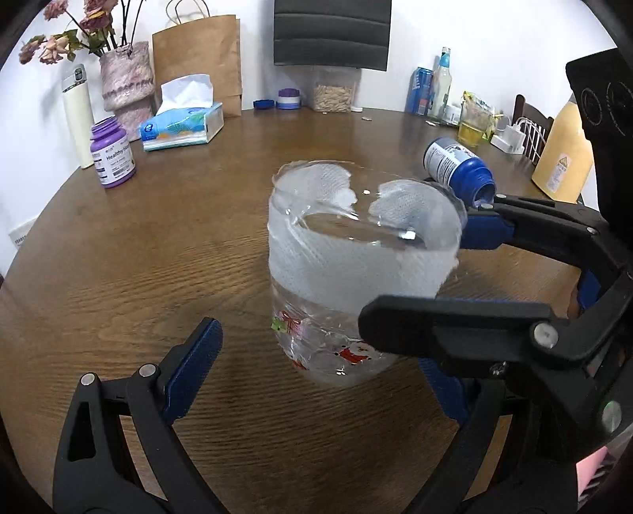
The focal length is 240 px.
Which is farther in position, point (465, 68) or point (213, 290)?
point (465, 68)

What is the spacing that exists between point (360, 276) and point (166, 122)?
0.410 m

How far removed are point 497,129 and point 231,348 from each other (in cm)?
89.7

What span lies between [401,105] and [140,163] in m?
0.717

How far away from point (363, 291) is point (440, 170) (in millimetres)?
252

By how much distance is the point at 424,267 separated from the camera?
64 millimetres

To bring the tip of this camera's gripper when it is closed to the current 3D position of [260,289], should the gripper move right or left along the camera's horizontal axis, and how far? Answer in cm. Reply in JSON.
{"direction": "left", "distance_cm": 3.6}

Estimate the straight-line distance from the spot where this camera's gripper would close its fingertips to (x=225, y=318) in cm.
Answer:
5.8

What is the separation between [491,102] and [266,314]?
1075mm

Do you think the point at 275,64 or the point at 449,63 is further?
the point at 449,63

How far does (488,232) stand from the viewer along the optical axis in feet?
0.312

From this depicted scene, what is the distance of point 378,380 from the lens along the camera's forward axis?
0.394ft

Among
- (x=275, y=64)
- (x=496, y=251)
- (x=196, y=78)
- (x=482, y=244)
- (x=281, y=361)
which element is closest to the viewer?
(x=482, y=244)

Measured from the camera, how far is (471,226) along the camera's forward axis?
0.320 ft

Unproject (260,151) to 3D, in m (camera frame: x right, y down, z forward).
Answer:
(-0.077, -0.142, 0.319)

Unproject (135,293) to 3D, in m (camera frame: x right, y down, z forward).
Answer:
(-0.135, 0.032, 0.145)

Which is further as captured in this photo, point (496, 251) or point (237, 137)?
point (237, 137)

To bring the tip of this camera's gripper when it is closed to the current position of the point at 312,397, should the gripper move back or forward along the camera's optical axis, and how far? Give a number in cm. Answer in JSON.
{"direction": "back", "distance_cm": 1.8}

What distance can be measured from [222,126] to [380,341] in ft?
1.541

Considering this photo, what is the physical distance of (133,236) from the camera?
18.7 cm

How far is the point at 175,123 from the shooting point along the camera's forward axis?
0.996 feet

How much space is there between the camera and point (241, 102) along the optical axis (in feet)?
1.582

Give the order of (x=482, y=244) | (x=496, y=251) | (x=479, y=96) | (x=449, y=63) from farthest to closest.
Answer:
(x=479, y=96), (x=449, y=63), (x=496, y=251), (x=482, y=244)

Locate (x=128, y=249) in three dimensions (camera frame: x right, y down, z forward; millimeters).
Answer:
(-171, -2, 175)

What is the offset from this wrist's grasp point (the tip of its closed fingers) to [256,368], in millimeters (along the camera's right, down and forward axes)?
(-32, 30, -9)

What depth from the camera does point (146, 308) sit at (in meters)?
0.139

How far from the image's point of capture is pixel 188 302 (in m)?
0.147
